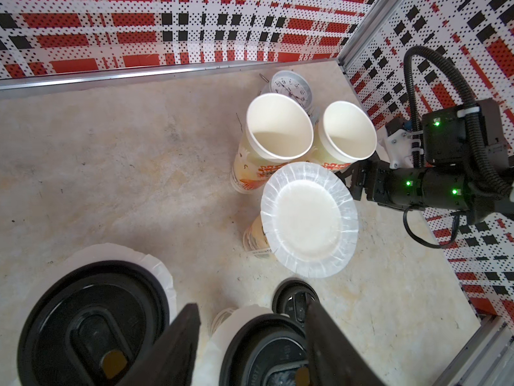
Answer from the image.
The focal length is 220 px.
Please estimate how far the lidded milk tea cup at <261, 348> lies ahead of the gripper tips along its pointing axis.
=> About 0.036 meters along the axis.
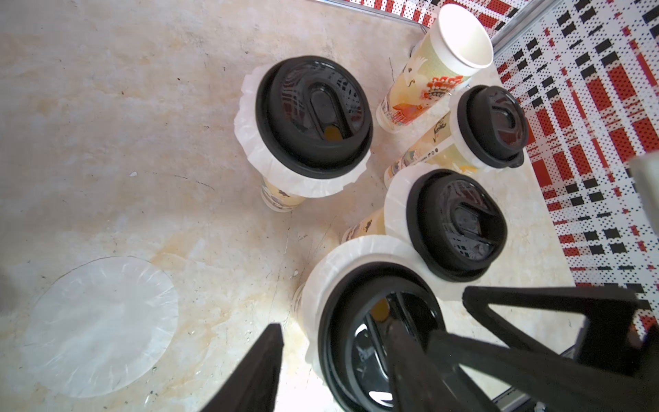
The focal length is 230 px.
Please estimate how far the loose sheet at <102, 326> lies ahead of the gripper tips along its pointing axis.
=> About 0.091 meters along the axis.
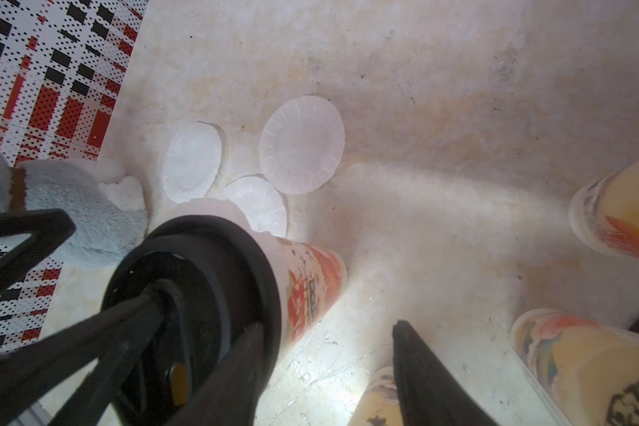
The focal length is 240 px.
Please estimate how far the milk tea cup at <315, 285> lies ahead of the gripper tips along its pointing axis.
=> About 0.058 meters along the axis.
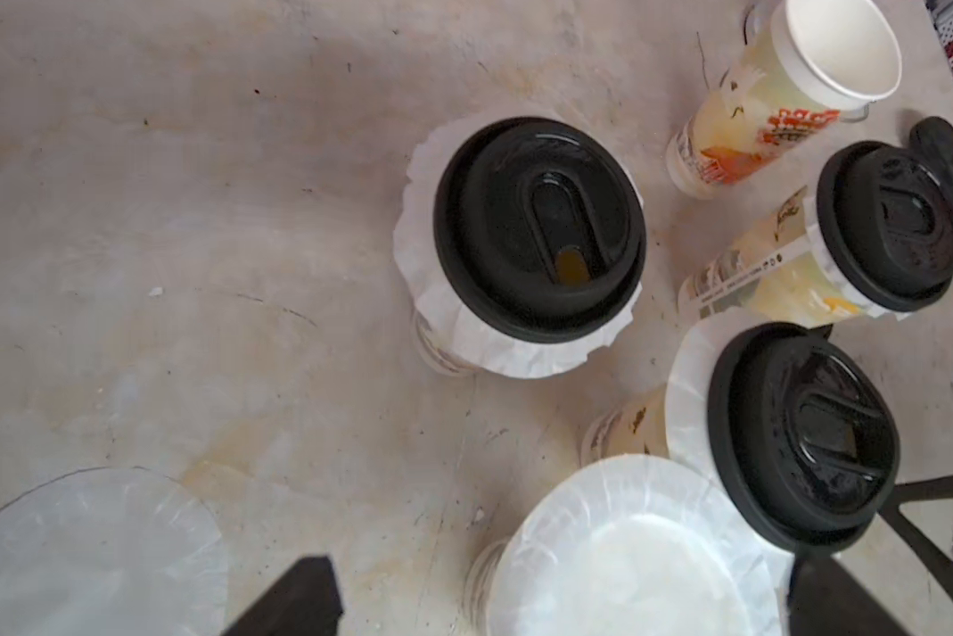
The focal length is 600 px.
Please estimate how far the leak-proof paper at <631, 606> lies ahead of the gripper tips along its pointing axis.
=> About 0.074 meters along the axis.
